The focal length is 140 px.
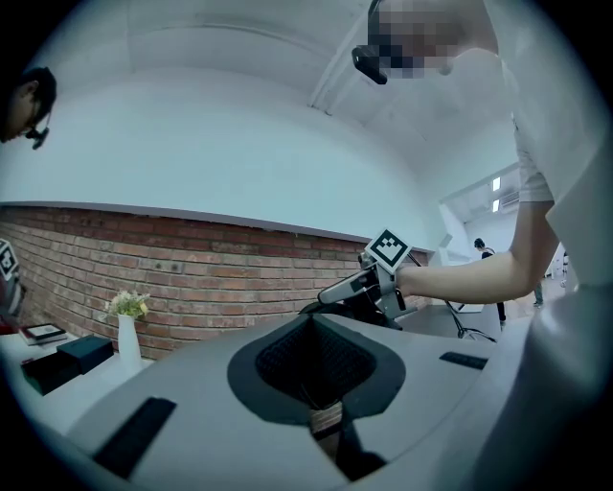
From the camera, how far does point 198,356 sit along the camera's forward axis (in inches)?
1.99

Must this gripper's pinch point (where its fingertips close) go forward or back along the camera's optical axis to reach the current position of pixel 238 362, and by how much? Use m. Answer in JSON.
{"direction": "back", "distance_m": 0.059}

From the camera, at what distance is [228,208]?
0.573m

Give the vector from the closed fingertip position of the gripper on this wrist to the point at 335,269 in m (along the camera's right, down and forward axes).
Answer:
(0.171, 0.110, 0.795)

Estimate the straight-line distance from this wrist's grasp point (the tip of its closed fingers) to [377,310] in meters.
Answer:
0.196

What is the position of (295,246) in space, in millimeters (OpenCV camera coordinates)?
(-69, 14, 820)

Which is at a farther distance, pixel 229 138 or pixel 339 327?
pixel 229 138

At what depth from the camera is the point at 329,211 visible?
84.0 centimetres

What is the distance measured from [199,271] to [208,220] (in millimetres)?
242

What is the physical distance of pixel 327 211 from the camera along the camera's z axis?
82.9cm

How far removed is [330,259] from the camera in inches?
35.81

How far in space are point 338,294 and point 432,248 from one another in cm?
197.8

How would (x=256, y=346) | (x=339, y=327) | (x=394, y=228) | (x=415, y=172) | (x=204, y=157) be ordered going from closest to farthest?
(x=256, y=346), (x=339, y=327), (x=204, y=157), (x=394, y=228), (x=415, y=172)

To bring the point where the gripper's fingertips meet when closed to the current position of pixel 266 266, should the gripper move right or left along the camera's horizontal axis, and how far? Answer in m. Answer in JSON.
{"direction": "left", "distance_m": 0.217}

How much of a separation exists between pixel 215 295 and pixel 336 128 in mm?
1673

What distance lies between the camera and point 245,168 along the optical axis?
65.6 cm

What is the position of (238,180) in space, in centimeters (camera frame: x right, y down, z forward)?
(-33.0, -30.6, 62.6)

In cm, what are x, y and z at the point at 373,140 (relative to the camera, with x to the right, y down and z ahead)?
(82.5, -131.2, 150.4)

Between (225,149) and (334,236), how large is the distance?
0.794 m

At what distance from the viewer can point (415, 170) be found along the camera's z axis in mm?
1875

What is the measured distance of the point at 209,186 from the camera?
1.810 ft

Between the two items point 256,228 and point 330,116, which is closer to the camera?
point 256,228

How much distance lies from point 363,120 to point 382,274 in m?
2.195

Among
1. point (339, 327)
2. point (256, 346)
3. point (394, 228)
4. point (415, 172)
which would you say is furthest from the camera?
point (415, 172)

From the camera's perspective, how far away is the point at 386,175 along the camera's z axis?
1.363 meters

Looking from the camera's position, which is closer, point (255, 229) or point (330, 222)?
point (255, 229)

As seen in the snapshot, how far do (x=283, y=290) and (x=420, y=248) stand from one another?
1.500 m
